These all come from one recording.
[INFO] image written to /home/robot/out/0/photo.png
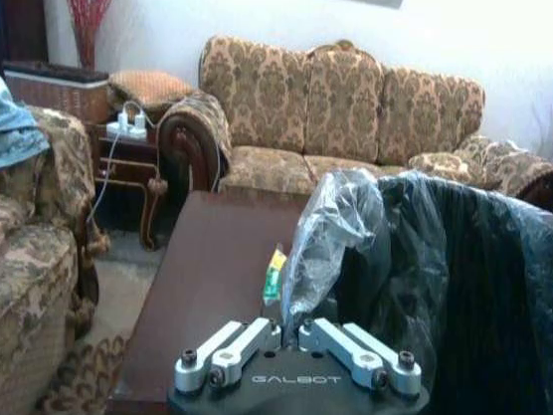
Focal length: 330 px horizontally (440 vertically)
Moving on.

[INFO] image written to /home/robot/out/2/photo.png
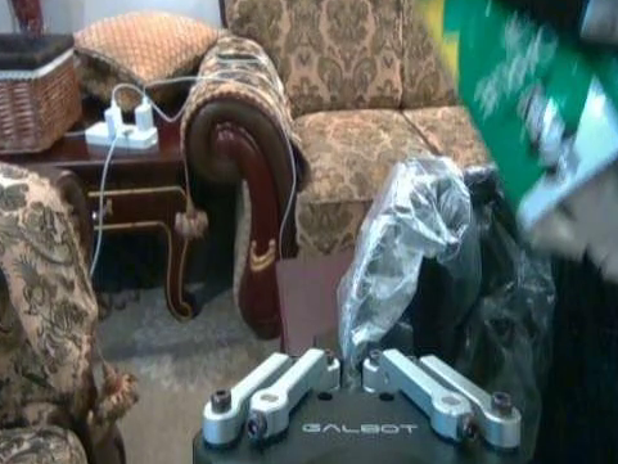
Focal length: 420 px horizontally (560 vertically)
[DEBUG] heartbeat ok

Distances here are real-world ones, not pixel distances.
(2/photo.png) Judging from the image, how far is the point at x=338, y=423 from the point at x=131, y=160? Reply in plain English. Between the point at x=338, y=423 and the point at x=131, y=160, the distance is 1.28 m.
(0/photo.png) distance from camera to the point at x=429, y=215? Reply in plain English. Relative to the camera, the point at x=429, y=215 sits at a depth of 0.25 m.
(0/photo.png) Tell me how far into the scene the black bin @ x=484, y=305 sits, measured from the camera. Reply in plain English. The black bin @ x=484, y=305 appears at a camera distance of 0.25 m.
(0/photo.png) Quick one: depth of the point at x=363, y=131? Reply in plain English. The camera sees the point at x=363, y=131 at a depth of 2.30 m.
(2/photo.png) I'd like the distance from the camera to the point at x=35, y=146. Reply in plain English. The point at x=35, y=146 has a depth from the camera of 1.25 m.
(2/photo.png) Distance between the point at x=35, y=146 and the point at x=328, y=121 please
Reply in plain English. Straight-line distance, the point at x=35, y=146 to the point at x=328, y=121: 1.00 m.
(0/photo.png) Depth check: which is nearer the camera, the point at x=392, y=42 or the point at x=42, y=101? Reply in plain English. For the point at x=392, y=42 versus the point at x=42, y=101, closer to the camera is the point at x=42, y=101.
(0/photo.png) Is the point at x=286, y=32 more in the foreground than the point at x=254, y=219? no
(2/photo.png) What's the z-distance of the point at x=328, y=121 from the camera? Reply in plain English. The distance from the camera to the point at x=328, y=121 is 1.68 m.
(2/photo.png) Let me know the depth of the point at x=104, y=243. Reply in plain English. Relative to the camera, the point at x=104, y=243 sits at a depth of 1.39 m.
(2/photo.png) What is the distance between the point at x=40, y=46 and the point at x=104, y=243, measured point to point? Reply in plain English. A straight line from the point at x=40, y=46 to the point at x=104, y=243 would be 0.51 m long.
